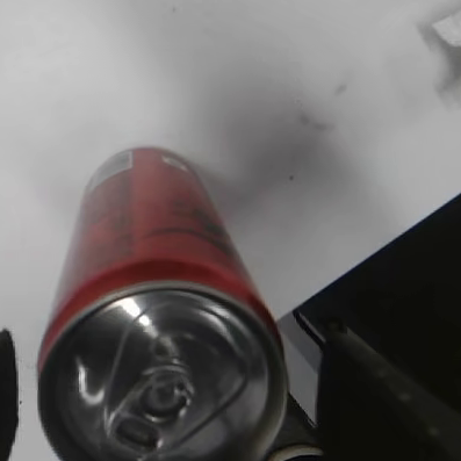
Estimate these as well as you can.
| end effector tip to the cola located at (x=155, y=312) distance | 1.5cm. |
